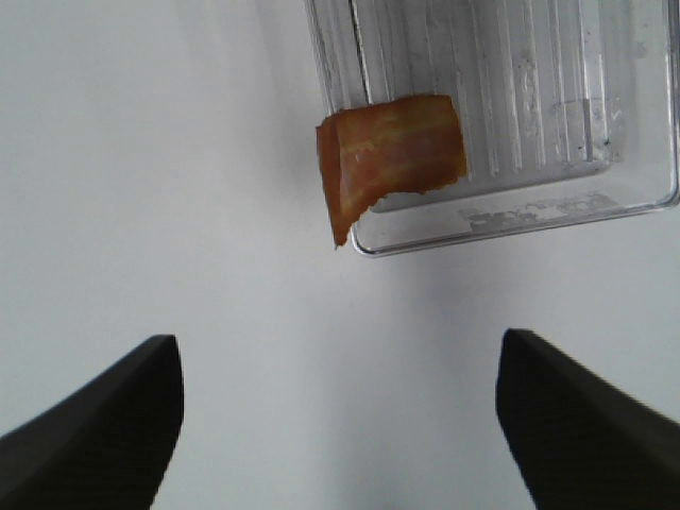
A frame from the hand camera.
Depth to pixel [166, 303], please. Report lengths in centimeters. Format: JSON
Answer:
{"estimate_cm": 28.0}
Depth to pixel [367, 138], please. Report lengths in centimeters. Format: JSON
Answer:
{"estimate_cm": 24.1}
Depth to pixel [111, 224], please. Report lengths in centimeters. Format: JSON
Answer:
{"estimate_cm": 27.1}
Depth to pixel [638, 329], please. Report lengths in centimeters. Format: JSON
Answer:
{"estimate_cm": 27.3}
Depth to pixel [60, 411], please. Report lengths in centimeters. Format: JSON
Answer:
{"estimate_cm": 8.5}
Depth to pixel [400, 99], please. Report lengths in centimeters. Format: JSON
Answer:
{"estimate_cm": 24.9}
